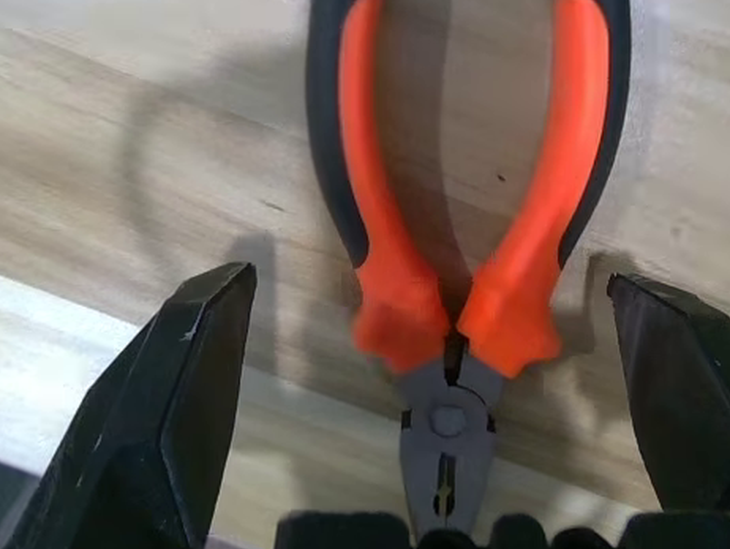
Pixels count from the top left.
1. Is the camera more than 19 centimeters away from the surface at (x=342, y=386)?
no
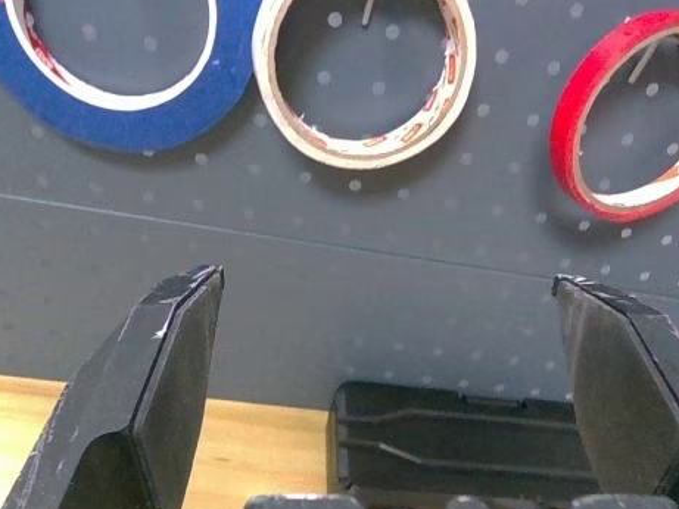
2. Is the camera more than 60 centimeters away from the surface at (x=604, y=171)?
no
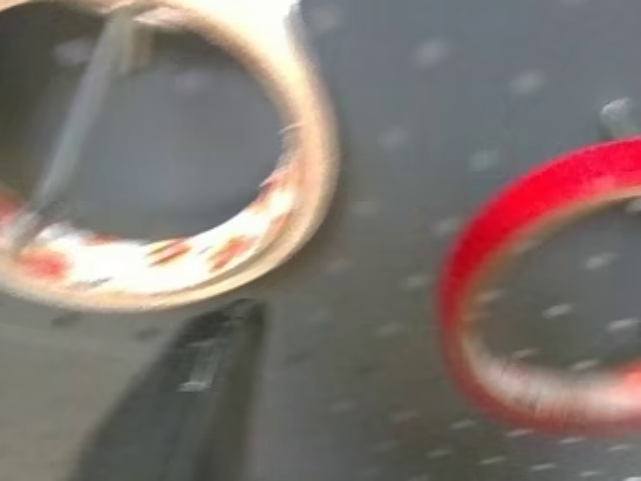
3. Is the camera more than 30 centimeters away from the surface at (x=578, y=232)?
no
